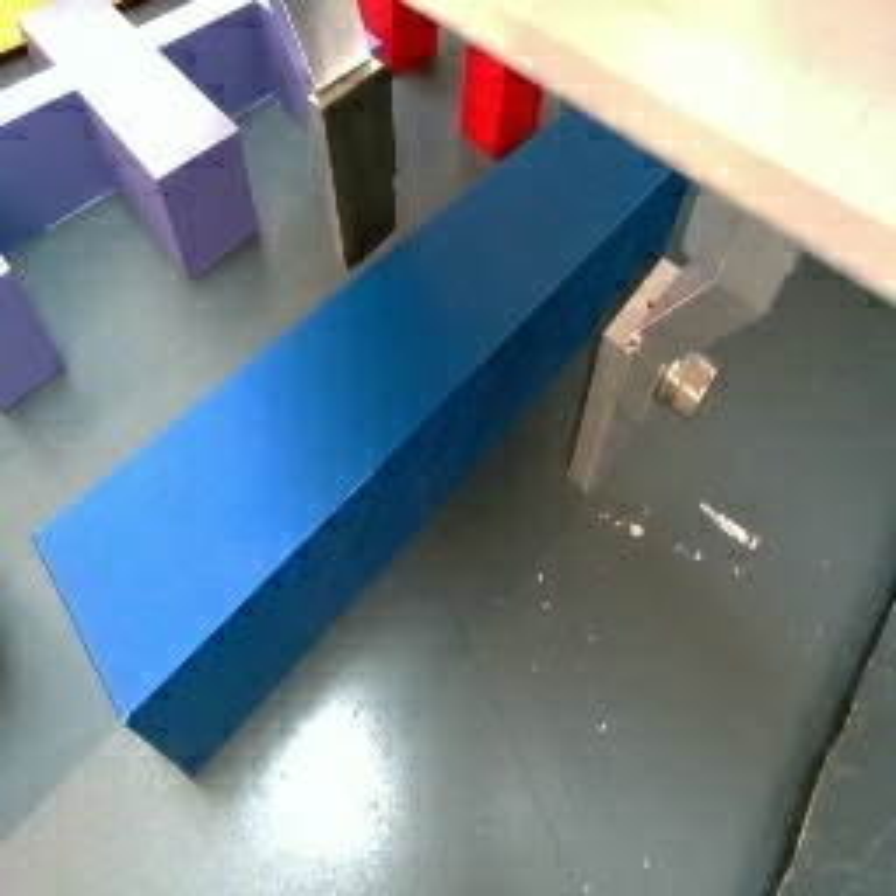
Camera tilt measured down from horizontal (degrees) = 55°
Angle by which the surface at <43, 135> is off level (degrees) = 86°
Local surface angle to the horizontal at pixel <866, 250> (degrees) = 89°
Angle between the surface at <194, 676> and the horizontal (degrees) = 89°
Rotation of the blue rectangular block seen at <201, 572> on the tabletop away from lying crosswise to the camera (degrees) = 45°
